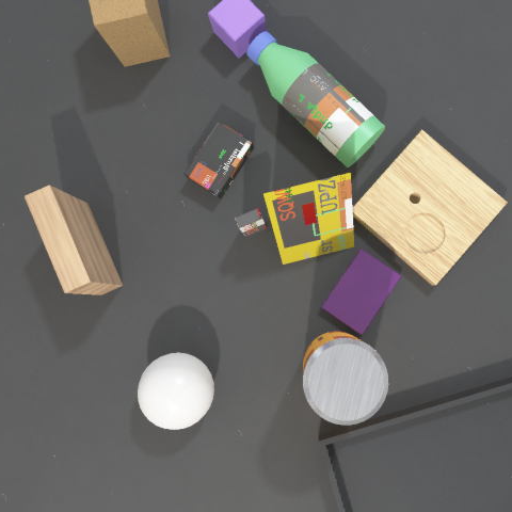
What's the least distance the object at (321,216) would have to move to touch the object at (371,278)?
6 mm
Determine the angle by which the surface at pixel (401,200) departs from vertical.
90°
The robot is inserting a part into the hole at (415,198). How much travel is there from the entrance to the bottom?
14 mm
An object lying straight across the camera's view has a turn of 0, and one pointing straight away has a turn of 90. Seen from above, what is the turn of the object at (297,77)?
45°
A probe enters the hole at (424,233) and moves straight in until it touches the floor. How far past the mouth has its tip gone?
4 mm
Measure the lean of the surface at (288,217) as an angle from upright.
26°
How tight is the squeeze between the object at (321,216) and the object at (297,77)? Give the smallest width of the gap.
25 mm
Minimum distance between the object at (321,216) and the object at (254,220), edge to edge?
7 mm
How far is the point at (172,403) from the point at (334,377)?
149 mm
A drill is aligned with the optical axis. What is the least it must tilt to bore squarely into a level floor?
7°
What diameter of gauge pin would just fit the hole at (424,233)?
40 mm
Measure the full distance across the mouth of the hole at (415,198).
11 mm
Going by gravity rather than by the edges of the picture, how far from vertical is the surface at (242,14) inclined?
90°
